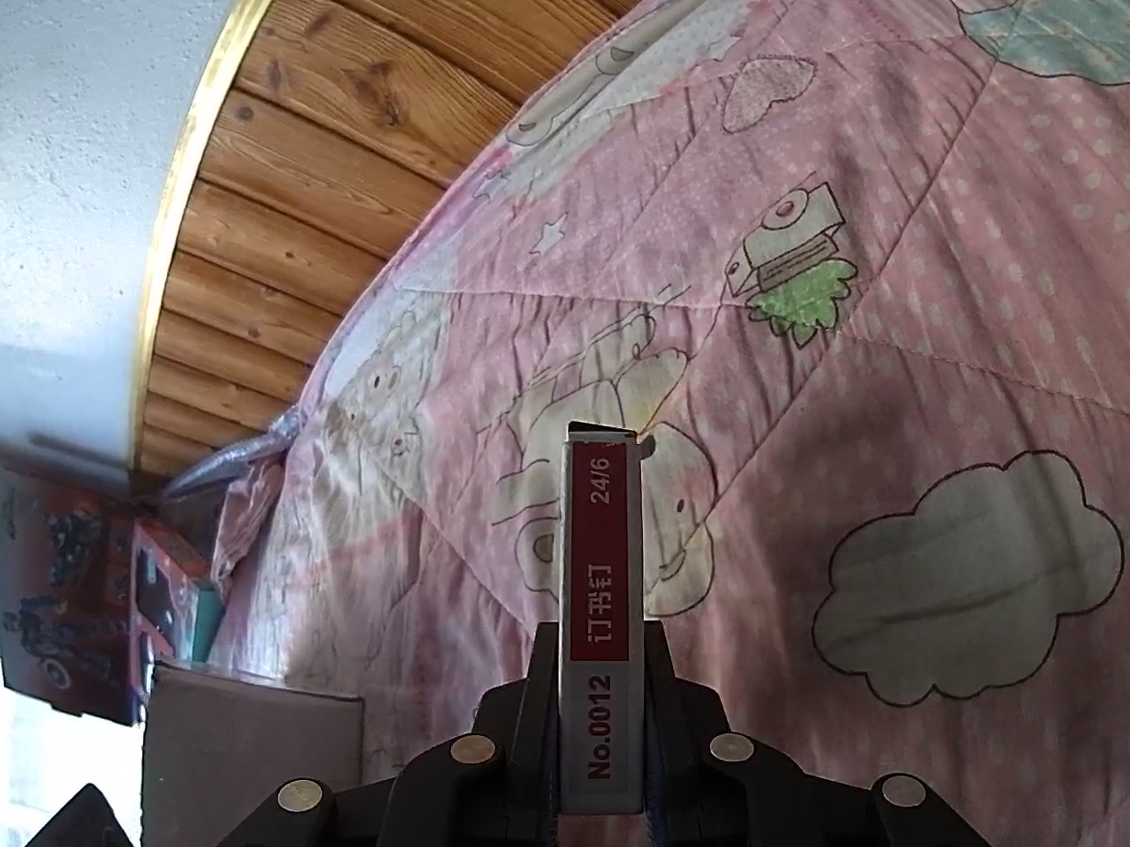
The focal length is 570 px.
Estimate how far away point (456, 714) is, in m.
0.208
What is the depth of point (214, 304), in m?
0.447
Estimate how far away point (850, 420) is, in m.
0.122
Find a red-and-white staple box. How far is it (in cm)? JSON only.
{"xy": [600, 546], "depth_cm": 10.2}
